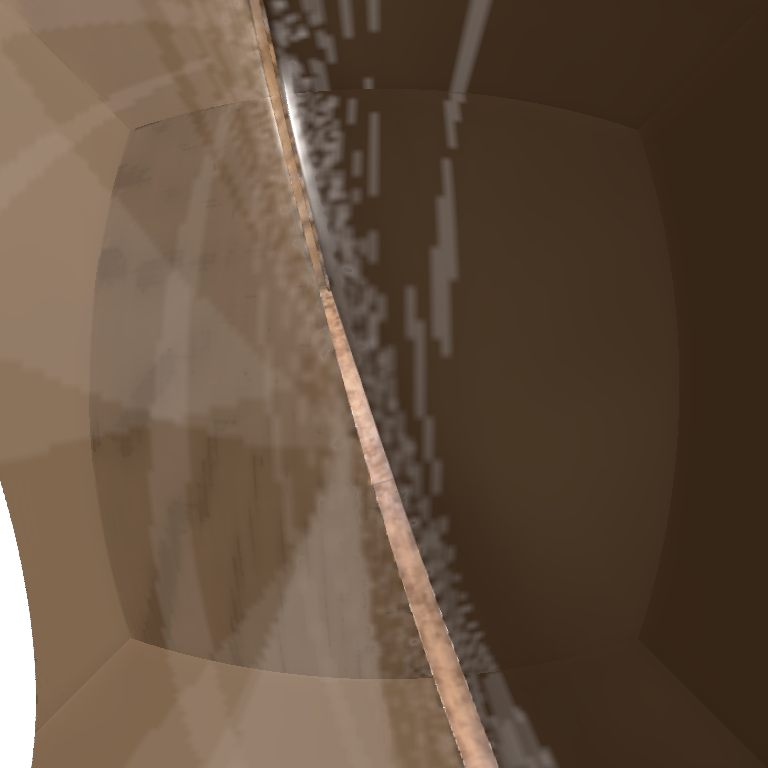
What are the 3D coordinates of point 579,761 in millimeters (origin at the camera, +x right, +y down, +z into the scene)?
(104, 200, 106)

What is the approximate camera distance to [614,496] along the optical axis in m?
0.078

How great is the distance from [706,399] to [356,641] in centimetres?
8.9

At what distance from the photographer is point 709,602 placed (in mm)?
45

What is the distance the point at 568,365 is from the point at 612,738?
0.483ft

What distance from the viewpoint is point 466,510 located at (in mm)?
249

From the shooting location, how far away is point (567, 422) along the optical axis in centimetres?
9.4

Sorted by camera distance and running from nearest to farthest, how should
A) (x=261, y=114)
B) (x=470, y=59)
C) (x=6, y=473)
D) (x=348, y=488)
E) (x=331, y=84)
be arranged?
(x=6, y=473)
(x=470, y=59)
(x=348, y=488)
(x=331, y=84)
(x=261, y=114)

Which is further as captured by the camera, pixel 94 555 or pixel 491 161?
pixel 491 161

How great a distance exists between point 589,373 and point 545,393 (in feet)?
0.081

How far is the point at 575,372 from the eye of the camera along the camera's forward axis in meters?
0.084

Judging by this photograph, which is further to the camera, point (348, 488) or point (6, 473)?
point (348, 488)

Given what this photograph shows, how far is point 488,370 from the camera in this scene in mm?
143

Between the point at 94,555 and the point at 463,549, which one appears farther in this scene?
the point at 463,549

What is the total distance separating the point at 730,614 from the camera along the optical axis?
39mm

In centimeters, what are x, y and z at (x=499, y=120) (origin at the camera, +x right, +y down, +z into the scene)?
(2.9, -6.7, 7.6)

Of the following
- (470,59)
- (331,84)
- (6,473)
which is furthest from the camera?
(331,84)

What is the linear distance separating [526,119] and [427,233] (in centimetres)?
9.9

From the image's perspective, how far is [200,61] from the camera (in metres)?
0.063

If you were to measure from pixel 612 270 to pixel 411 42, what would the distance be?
116 millimetres

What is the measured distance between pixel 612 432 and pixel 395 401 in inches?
16.74

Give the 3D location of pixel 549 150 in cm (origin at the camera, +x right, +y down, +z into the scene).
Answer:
(3.5, -5.0, 6.4)

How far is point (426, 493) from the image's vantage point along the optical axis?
44.7cm
